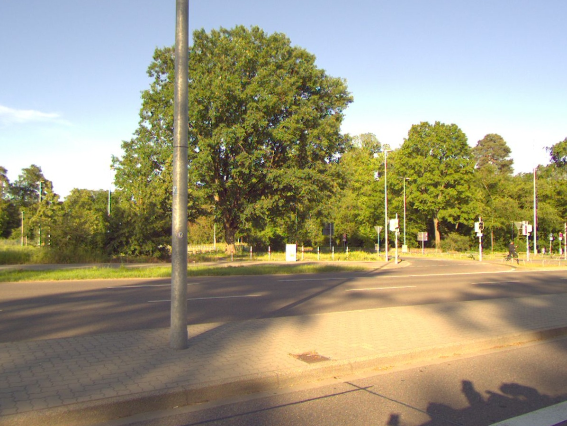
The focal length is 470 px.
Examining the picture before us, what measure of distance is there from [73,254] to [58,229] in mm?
1542

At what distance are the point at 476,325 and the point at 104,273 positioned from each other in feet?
42.0

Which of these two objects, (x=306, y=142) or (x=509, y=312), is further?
(x=306, y=142)

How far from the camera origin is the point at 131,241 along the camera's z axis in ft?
84.3

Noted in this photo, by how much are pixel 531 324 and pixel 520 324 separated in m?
0.23

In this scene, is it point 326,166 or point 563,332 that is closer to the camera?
point 563,332

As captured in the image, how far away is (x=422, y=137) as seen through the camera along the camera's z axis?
80.3 metres

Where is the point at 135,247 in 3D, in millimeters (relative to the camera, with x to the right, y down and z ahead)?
(-8336, 1833, 25302)

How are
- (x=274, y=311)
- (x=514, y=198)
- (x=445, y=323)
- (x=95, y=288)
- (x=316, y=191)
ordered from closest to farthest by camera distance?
(x=445, y=323) → (x=274, y=311) → (x=95, y=288) → (x=316, y=191) → (x=514, y=198)

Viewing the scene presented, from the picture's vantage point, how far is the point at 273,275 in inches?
667

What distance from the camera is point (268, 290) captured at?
12108mm

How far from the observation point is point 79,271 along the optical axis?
15946mm

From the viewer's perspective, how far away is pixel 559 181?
83.8 metres

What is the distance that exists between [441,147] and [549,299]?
72.2 m

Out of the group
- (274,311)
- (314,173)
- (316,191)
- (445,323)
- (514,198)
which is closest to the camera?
(445,323)

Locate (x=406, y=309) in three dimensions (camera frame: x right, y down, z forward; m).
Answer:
(2.15, 1.65, 8.51)

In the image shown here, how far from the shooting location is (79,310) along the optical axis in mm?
8158

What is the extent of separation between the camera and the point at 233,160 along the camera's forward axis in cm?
4064

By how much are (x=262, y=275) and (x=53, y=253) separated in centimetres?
1267

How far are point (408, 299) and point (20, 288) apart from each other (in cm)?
946

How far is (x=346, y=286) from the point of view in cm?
1340

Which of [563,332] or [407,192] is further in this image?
[407,192]

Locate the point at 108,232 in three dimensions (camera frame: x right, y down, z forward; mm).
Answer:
(-9899, 1056, 25297)
